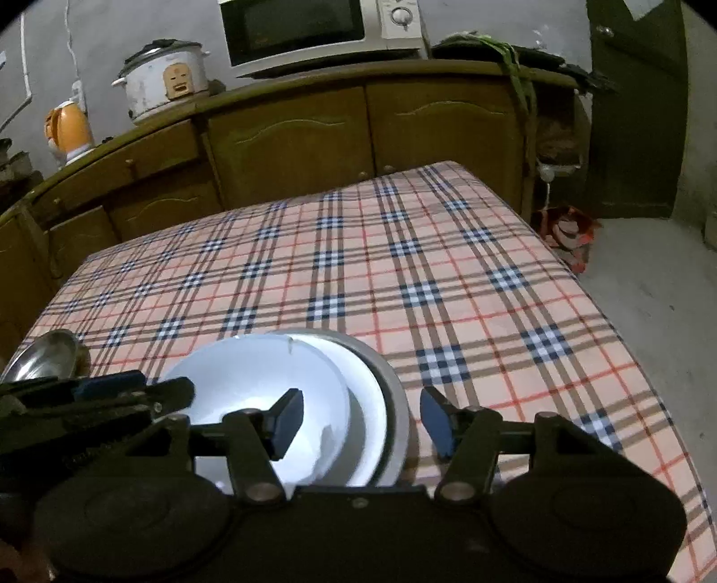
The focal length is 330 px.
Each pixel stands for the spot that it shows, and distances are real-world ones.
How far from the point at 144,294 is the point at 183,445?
45.8 centimeters
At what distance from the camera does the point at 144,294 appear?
42.6 centimeters
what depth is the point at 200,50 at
68.8 centimeters
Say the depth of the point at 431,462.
20.7 centimeters
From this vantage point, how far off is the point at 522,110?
59.0 centimeters
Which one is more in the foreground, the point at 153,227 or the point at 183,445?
the point at 183,445
